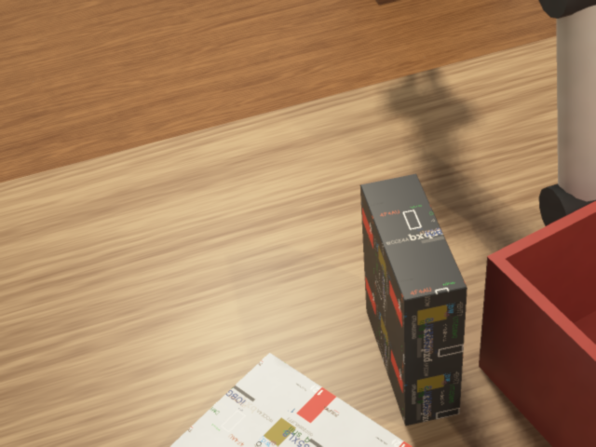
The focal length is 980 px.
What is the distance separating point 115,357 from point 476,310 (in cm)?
40.7

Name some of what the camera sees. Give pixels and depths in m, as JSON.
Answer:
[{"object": "box", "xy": [413, 298], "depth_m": 0.860}]

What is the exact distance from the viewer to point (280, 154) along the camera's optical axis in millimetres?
1316

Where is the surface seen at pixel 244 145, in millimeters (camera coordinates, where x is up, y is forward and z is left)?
(106, 1334, 73)

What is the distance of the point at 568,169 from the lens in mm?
1028

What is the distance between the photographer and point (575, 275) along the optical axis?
3.306ft

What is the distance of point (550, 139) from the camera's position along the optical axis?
4.242 feet

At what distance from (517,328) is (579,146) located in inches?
8.30

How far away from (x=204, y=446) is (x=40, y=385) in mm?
228

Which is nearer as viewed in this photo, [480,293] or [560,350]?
[560,350]

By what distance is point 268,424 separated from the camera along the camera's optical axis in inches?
38.01

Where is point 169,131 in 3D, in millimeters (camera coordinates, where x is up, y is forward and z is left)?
(249, 2663, 351)

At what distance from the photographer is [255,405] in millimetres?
982

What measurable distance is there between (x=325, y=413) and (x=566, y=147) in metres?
0.369

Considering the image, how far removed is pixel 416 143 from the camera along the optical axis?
130.8cm

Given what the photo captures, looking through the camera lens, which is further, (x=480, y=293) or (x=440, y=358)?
(x=480, y=293)

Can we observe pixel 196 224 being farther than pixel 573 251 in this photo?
Yes

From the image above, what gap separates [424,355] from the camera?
92.0 centimetres
